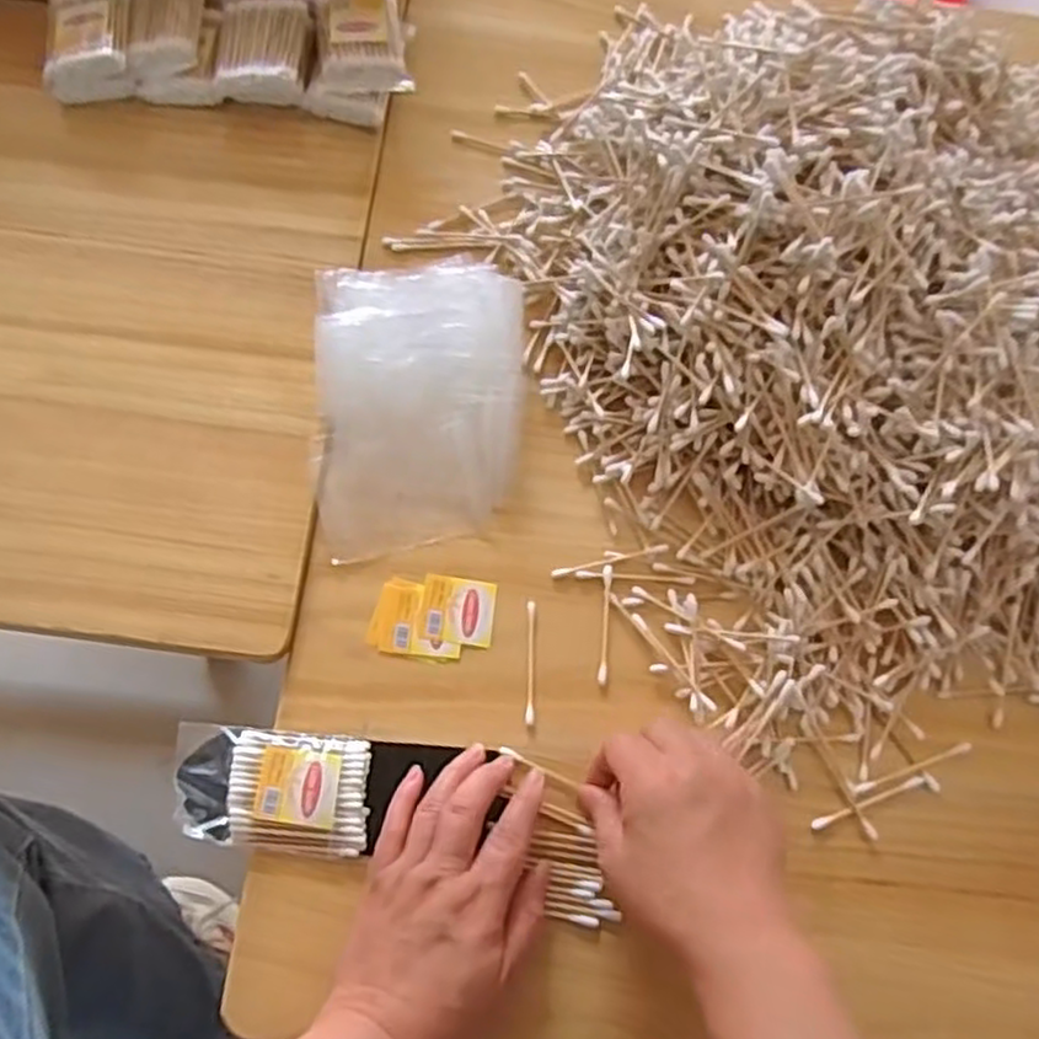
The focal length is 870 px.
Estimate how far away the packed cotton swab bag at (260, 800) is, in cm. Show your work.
Edges: (173, 781), (364, 800)
Physical size ≈ 10.5 cm
Size in pixels = √((364 − 173)² + (800 − 781)²) = 192 px
Distance from the camera = focal length × physical size ÷ size in pixels = 870 × 10.5 ÷ 192 = 47.6 cm
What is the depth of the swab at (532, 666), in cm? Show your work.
Edges: (532, 599), (529, 732)
Physical size ≈ 7.7 cm
Size in pixels = √((532 − 529)² + (732 − 599)²) = 133 px
Distance from the camera = focal length × physical size ÷ size in pixels = 870 × 7.7 ÷ 133 = 50.4 cm
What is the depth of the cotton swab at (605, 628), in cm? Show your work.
Edges: (608, 563), (602, 692)
Physical size ≈ 7.5 cm
Size in pixels = √((608 − 602)² + (692 − 563)²) = 129 px
Distance from the camera = focal length × physical size ÷ size in pixels = 870 × 7.5 ÷ 129 = 50.6 cm
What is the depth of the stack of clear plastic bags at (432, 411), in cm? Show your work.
Edges: (415, 268), (415, 547)
Physical size ≈ 17.3 cm
Size in pixels = 547 − 268 = 279 px
Distance from the camera = focal length × physical size ÷ size in pixels = 870 × 17.3 ÷ 279 = 53.9 cm
